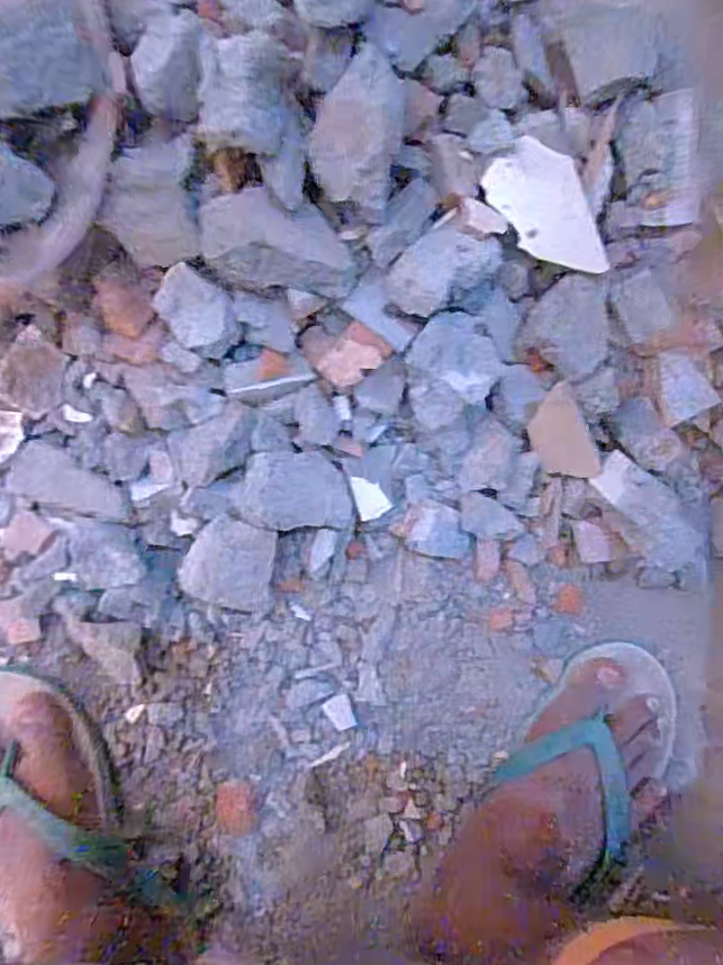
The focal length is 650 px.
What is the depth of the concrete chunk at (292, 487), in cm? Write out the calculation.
Opposite edges: (231, 494), (350, 494)
Actual span ≈ 8.1 cm
Span in pixels = 350 - 231 = 119 px
Depth = focal length * actual span / span in pixels = 650 * 8.1 / 119 = 44.2 cm
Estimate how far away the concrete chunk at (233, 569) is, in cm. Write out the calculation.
Opposite edges: (179, 565), (274, 565)
Actual span ≈ 6.6 cm
Span in pixels = 274 - 179 = 95 px
Depth = focal length * actual span / span in pixels = 650 * 6.6 / 95 = 45.2 cm
